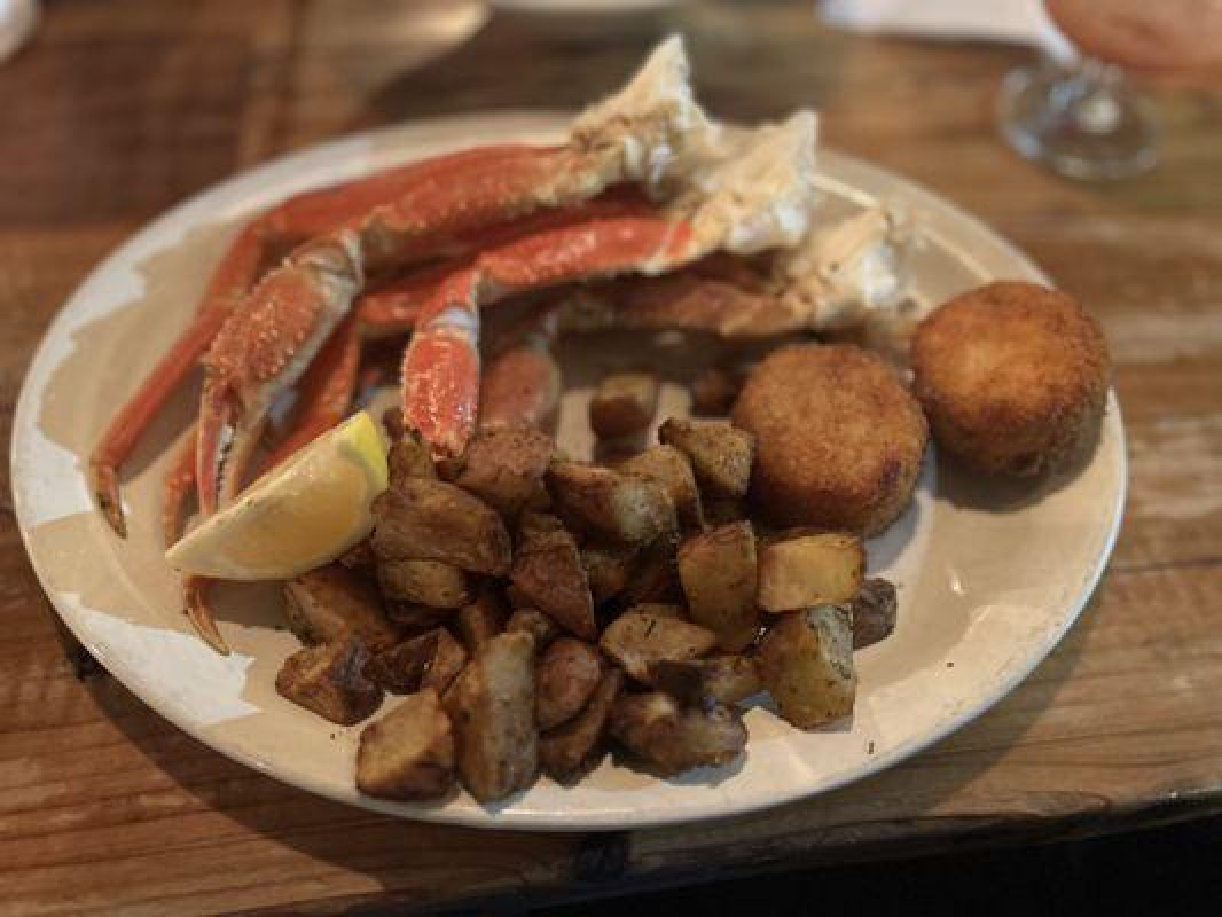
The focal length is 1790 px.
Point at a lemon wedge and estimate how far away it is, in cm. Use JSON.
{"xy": [294, 512], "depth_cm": 48.4}
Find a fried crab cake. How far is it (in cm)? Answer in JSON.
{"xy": [1012, 377], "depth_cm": 54.6}
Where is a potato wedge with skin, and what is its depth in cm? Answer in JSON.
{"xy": [496, 718], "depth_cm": 45.1}
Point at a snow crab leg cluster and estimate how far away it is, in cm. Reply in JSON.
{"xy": [482, 260], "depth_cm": 57.6}
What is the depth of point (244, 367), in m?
0.539
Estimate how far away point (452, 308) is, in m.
0.558
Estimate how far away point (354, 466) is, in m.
0.487
